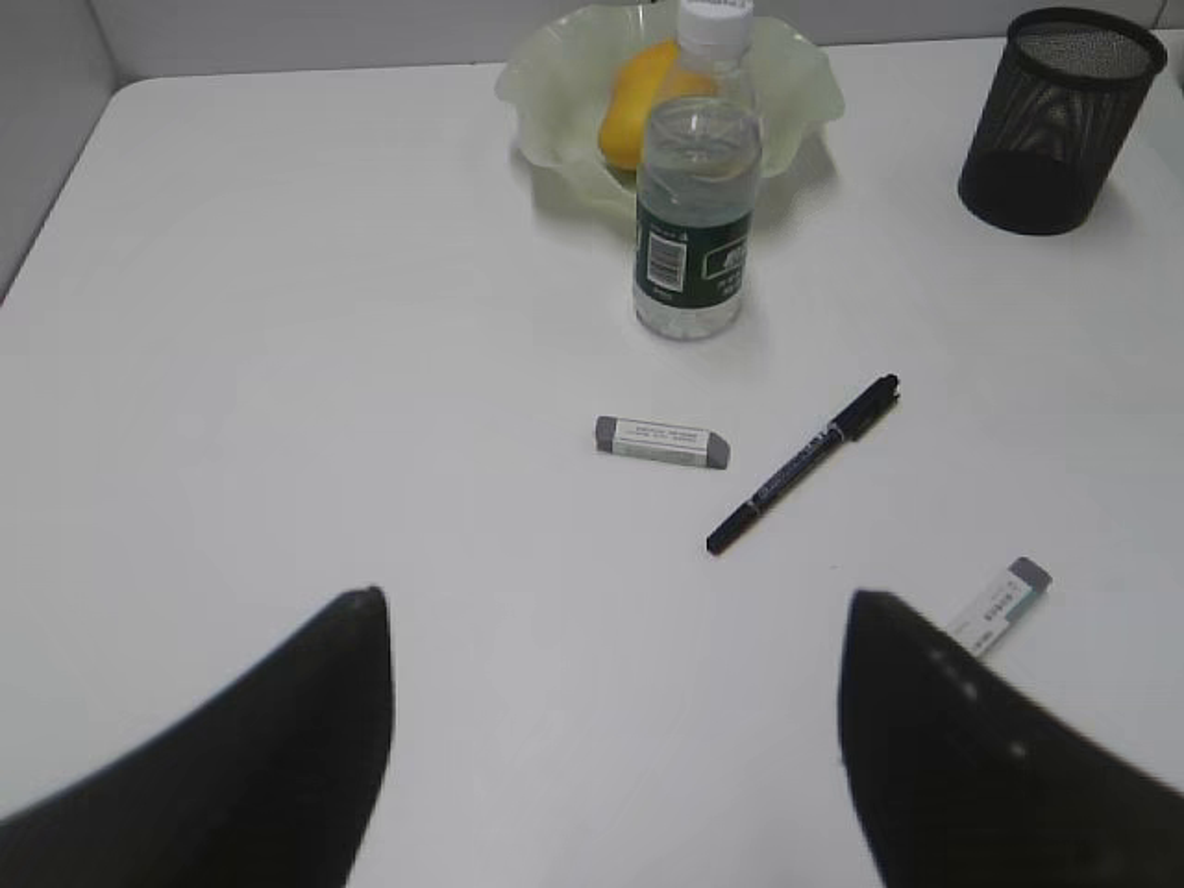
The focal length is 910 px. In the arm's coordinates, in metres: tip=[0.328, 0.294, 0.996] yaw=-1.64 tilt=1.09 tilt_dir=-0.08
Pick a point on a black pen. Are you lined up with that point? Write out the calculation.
Black pen: pixel (877, 398)
Where the gripper would land, going straight down: below the image
Error right in the image ≈ 0.139 m
Error up in the image ≈ 0.250 m
Image right, in the arm's axes = (cos(yaw), sin(yaw)) = (cos(-1.64), sin(-1.64)) = (-0.069, -0.998)
Image up, in the arm's axes = (-sin(yaw), cos(yaw)) = (0.998, -0.069)
Move = error right × image right + error up × image up = 0.139 × (-0.069, -0.998) + 0.250 × (0.998, -0.069) = (0.240, -0.156) m
Target = tip + move = (0.328, 0.294) + (0.240, -0.156) = (0.568, 0.138) m
Length of the move = √(0.240² + (-0.156)²) = 0.286 m
Lined up (within 0.02 m)? 0.286 ≥ 0.02, so no
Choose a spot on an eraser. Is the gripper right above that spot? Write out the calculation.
Eraser: pixel (679, 444)
Where the gripper would land, going straight down: below the image
Error right in the image ≈ 0.040 m
Error up in the image ≈ 0.221 m
Image right, in the arm's axes = (cos(yaw), sin(yaw)) = (cos(-1.64), sin(-1.64)) = (-0.069, -0.998)
Image up, in the arm's axes = (-sin(yaw), cos(yaw)) = (0.998, -0.069)
Move = error right × image right + error up × image up = 0.040 × (-0.069, -0.998) + 0.221 × (0.998, -0.069) = (0.218, -0.055) m
Target = tip + move = (0.328, 0.294) + (0.218, -0.055) = (0.546, 0.239) m
Length of the move = √(0.218² + (-0.055)²) = 0.225 m
Lined up (within 0.02 m)? 0.225 ≥ 0.02, so no
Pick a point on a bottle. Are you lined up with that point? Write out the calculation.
Bottle: pixel (700, 152)
Where the gripper would land, going straight down: below the image
Error right in the image ≈ 0.045 m
Error up in the image ≈ 0.305 m
Image right, in the arm's axes = (cos(yaw), sin(yaw)) = (cos(-1.64), sin(-1.64)) = (-0.069, -0.998)
Image up, in the arm's axes = (-sin(yaw), cos(yaw)) = (0.998, -0.069)
Move = error right × image right + error up × image up = 0.045 × (-0.069, -0.998) + 0.305 × (0.998, -0.069) = (0.301, -0.066) m
Target = tip + move = (0.328, 0.294) + (0.301, -0.066) = (0.629, 0.228) m
Length of the move = √(0.301² + (-0.066)²) = 0.308 m
Lined up (within 0.02 m)? 0.308 ≥ 0.02, so no
